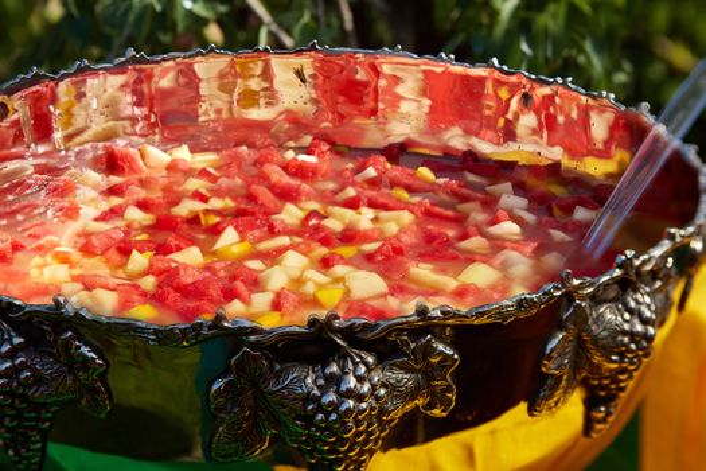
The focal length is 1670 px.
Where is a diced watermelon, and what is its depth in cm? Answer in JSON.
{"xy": [101, 241], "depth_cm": 88.2}
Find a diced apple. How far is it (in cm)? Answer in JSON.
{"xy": [432, 279], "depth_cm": 81.0}
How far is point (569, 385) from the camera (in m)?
0.741
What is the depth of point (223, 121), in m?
1.029
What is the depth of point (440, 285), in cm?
80.4
